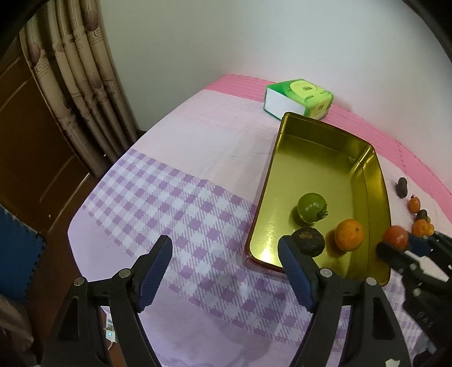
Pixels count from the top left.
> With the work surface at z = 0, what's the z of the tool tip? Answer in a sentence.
The tips are 6.5 cm up.
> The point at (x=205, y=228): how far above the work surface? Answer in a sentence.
It's 0.0 cm up.
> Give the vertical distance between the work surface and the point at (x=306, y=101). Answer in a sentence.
It's 6.1 cm up.
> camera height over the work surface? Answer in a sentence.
The camera is at 19.4 cm.
